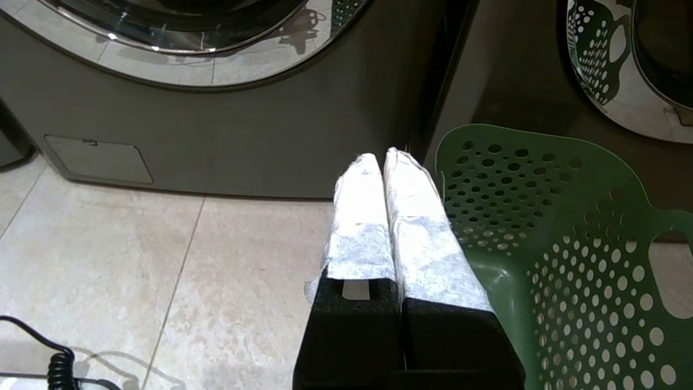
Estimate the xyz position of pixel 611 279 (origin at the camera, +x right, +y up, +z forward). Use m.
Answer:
(0.349, -0.111, 0.561)

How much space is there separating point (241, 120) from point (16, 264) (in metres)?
0.47

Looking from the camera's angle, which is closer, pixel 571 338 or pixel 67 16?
pixel 67 16

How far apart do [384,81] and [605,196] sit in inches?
13.65

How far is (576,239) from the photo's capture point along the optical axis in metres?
0.65

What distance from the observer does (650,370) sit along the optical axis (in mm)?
478

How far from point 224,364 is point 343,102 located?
44.3 cm

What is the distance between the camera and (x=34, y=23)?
51.8cm

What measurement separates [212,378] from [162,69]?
0.46m

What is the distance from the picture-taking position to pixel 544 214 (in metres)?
0.69

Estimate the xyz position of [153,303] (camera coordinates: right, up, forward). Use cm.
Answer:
(-32.0, -18.0, 71.3)

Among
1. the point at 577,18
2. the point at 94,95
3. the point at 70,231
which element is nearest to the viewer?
the point at 577,18

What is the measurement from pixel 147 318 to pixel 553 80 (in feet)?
2.33

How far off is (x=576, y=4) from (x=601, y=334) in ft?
1.37

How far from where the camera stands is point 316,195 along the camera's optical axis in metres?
0.83

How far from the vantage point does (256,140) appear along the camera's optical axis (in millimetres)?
699

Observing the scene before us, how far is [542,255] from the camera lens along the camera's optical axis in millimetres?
725

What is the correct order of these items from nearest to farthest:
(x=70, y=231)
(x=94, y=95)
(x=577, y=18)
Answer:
(x=577, y=18)
(x=94, y=95)
(x=70, y=231)

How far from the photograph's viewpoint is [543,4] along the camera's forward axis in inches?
18.71

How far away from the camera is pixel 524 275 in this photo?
77.1cm

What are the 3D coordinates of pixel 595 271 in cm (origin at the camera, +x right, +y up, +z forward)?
(34.7, -10.7, 59.5)

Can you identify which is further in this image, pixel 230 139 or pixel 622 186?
pixel 230 139
